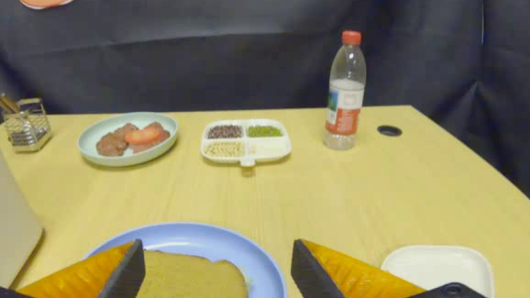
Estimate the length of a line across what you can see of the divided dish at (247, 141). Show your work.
Physical size ≈ 16.1 cm
Opposite edges: (201, 145), (290, 142)
Size in pixels = √((290 - 201)² + (145 - 142)²) = 89 px
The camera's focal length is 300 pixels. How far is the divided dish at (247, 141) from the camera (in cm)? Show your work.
Distance from the camera = focal length × physical size / size in pixels = 300 × 16.1 / 89 = 54.3 cm
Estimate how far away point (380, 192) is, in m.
0.376
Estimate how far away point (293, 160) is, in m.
0.487
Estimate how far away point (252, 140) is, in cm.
53.3
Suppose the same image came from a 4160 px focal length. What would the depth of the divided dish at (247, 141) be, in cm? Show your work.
Distance from the camera = focal length × physical size / size in pixels = 4160 × 16.1 / 89 = 752.5 cm
